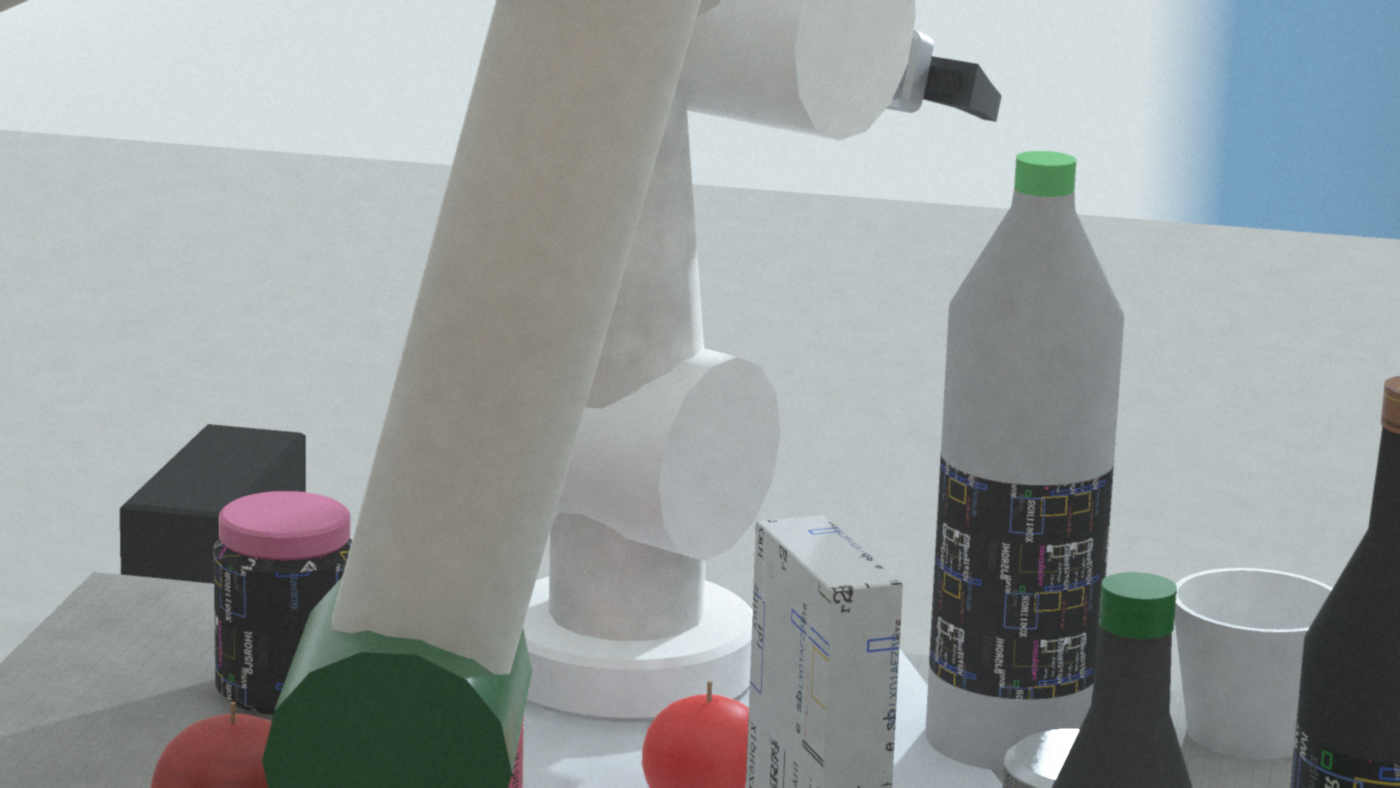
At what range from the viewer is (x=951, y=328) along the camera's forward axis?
5.800 ft

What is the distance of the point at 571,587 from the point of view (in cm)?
186.7

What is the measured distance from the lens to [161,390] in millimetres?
5100

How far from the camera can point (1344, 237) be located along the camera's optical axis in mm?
6124

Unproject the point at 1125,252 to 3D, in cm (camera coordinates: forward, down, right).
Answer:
(598.5, -23.9, 72.0)

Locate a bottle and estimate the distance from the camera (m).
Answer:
(1024,477), 1.755 m

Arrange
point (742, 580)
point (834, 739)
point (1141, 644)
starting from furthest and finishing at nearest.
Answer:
1. point (742, 580)
2. point (834, 739)
3. point (1141, 644)

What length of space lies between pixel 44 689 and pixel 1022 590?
1.704 ft

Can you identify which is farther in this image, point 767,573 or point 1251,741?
point 1251,741

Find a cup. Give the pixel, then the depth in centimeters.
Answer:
(1244, 657), 180.3 centimeters

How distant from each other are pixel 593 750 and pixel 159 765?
10.05 inches

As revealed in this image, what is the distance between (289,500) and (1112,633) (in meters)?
0.59

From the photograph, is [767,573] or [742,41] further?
[742,41]

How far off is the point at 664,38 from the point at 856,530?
10.713 ft

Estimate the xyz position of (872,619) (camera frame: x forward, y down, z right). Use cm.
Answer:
(155.7, 9.9, 7.6)

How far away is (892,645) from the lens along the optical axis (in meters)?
1.56

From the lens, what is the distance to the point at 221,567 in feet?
6.00

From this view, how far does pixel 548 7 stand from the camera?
1377 millimetres

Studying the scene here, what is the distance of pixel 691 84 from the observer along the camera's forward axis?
69.61 inches
